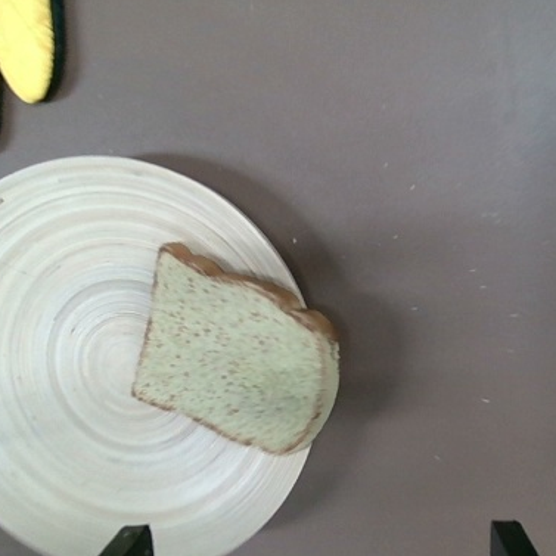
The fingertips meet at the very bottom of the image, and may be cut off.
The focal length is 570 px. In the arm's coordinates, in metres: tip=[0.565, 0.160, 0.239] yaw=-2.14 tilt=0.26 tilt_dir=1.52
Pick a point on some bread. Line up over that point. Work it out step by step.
Bread: pixel (236, 359)
Where the gripper would land: (419, 328)
Error right in the picture ≈ -0.119 m
Error up in the picture ≈ -0.017 m
Picture right, in the arm's axes = (cos(yaw), sin(yaw)) = (cos(-2.14), sin(-2.14)) = (-0.539, -0.842)
Picture up, in the arm's axes = (-sin(yaw), cos(yaw)) = (0.842, -0.539)
Move = error right · picture right + error up · picture up = -0.119 · (-0.539, -0.842) + (-0.017) · (0.842, -0.539) = (0.050, 0.109) m
Goal = tip + move = (0.565, 0.160) + (0.050, 0.109) = (0.615, 0.269) m
Distance to move = √(0.050² + 0.109²) = 0.120 m
Already lined up (within 0.02 m)? 0.120 ≥ 0.02, so no
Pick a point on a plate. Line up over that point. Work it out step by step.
Plate: pixel (30, 314)
Where the gripper would land: (419, 328)
Error right in the picture ≈ -0.298 m
Error up in the picture ≈ 0.003 m
Picture right, in the arm's axes = (cos(yaw), sin(yaw)) = (cos(-2.14), sin(-2.14)) = (-0.539, -0.842)
Picture up, in the arm's axes = (-sin(yaw), cos(yaw)) = (0.842, -0.539)
Move = error right · picture right + error up · picture up = -0.298 · (-0.539, -0.842) + 0.003 · (0.842, -0.539) = (0.163, 0.249) m
Goal = tip + move = (0.565, 0.160) + (0.163, 0.249) = (0.728, 0.409) m
Distance to move = √(0.163² + 0.249²) = 0.298 m
Already lined up (within 0.02 m)? 0.298 ≥ 0.02, so no
